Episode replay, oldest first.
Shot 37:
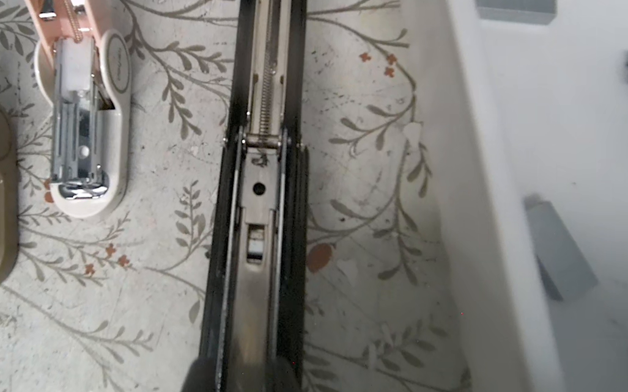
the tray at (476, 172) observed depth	9.6 centimetres
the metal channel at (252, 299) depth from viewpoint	12.1 centimetres
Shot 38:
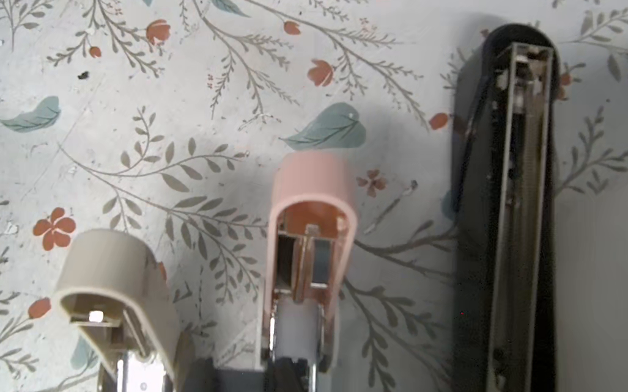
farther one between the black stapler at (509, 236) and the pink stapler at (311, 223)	the black stapler
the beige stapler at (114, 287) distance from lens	9.1 centimetres
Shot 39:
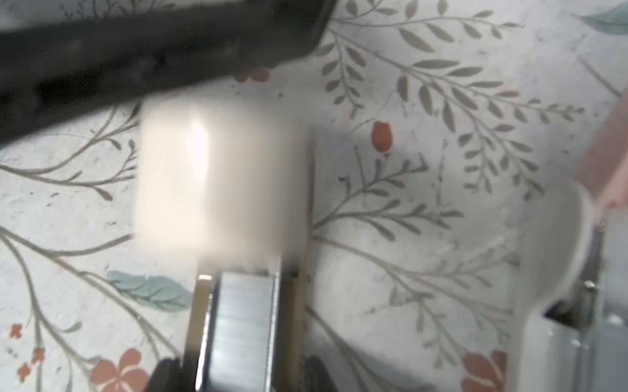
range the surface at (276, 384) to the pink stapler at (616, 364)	6.4 centimetres
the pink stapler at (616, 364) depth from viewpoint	9.1 centimetres
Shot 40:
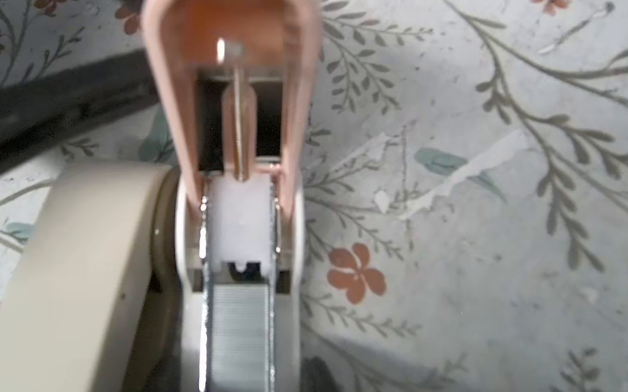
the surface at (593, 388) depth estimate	10.9 centimetres
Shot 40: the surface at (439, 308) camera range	11.1 centimetres
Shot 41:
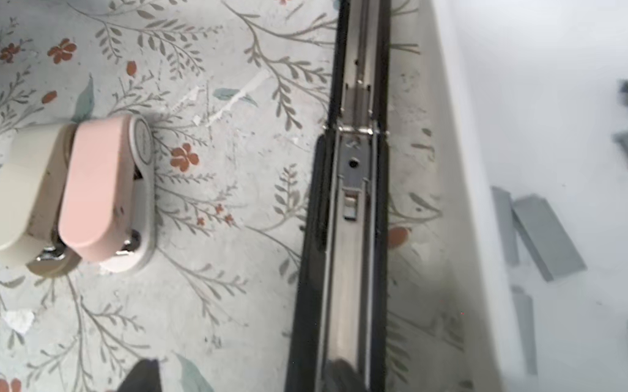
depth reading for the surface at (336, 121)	16.7 centimetres
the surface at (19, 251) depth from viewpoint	14.5 centimetres
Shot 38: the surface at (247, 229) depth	16.6 centimetres
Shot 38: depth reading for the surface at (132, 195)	16.3 centimetres
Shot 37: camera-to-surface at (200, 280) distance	14.7 centimetres
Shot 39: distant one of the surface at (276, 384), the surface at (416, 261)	the surface at (416, 261)
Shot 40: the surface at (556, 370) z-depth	10.9 centimetres
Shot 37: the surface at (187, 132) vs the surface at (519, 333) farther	the surface at (187, 132)
